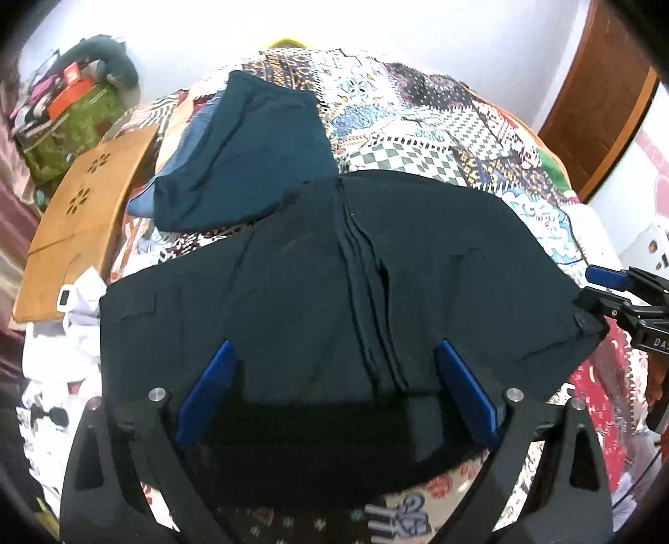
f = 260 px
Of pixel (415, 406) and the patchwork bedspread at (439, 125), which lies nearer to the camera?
pixel (415, 406)
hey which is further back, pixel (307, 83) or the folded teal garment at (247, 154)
pixel (307, 83)
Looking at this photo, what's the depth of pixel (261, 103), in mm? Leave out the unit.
371
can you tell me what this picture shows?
a gripper with blue-tipped jaws is over a black garment spread on a patchwork-patterned bedspread, with folded blue clothing, a wooden board-like item and some white fabric around it.
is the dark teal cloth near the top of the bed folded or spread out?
folded up
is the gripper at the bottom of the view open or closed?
it's open, with its two blue-tipped jaws spread wide apart.
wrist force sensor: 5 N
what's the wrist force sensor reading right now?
5 N
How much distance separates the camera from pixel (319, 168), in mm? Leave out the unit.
306
